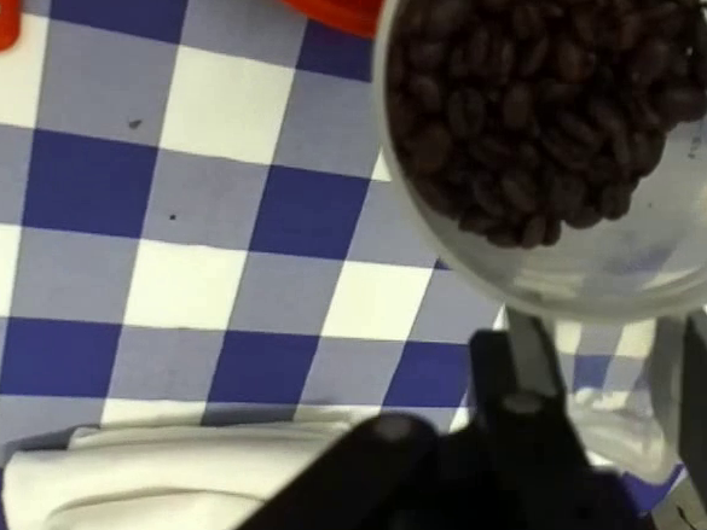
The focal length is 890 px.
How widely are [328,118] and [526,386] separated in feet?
0.763

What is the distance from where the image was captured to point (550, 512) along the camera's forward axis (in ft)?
0.316

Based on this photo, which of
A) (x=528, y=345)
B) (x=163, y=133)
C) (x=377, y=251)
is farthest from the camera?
(x=377, y=251)

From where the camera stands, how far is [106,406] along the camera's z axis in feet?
1.295

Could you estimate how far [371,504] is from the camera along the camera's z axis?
10.6 centimetres

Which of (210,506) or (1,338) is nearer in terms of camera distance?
(1,338)

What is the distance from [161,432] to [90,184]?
124mm

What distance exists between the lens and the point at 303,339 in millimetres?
402

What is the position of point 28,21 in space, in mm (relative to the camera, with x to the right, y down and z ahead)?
(-108, -82, 309)

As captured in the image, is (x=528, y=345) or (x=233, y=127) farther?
(x=233, y=127)

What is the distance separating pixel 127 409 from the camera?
398 mm

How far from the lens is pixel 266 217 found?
14.45 inches

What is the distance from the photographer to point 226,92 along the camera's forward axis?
13.28 inches

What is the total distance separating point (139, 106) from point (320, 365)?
0.475ft

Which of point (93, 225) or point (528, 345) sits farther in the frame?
point (93, 225)

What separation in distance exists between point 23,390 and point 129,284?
6.5 cm

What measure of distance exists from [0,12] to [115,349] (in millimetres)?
145

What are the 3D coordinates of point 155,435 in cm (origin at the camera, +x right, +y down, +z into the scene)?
(-8.7, 7.6, 40.5)

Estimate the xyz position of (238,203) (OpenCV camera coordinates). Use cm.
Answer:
(-4.5, -2.5, 36.1)

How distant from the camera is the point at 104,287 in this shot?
1.198ft

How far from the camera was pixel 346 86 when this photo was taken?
13.68 inches

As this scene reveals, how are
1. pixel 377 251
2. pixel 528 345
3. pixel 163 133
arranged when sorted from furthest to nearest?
pixel 377 251, pixel 163 133, pixel 528 345

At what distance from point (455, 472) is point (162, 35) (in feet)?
0.795
